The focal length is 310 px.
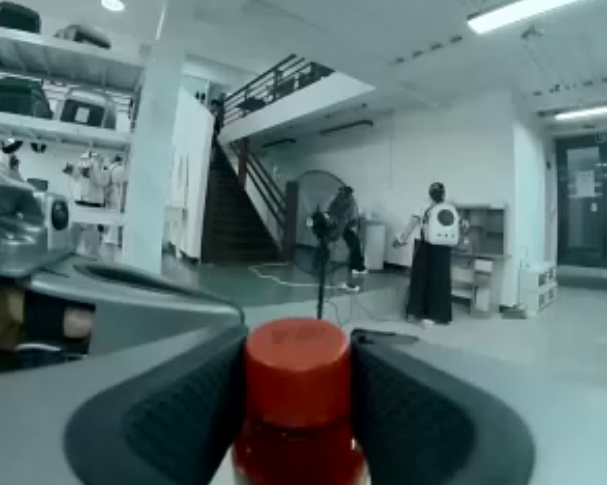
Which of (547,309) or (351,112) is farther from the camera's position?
(351,112)

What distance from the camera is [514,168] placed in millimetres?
3410

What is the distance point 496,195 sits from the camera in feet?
11.87

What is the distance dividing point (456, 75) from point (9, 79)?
437.1 cm

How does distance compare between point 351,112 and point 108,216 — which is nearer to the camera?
point 108,216

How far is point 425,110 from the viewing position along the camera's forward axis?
169.52 inches

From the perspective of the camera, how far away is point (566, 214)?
4570 mm

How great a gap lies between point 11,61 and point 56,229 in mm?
2302

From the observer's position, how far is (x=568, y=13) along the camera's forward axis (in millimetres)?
1761

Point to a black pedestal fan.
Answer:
(315, 204)

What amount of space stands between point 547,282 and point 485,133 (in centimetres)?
219.7

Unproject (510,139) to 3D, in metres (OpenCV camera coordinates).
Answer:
(2.652, -1.188, 3.405)

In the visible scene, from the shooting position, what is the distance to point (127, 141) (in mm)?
1454

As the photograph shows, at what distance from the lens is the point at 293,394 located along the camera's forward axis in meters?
0.10

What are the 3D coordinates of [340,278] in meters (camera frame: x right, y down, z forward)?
(0.480, 0.475, 4.099)

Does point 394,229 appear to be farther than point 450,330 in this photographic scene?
Yes

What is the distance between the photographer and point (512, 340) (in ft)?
9.03

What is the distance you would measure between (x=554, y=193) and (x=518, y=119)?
2108 millimetres
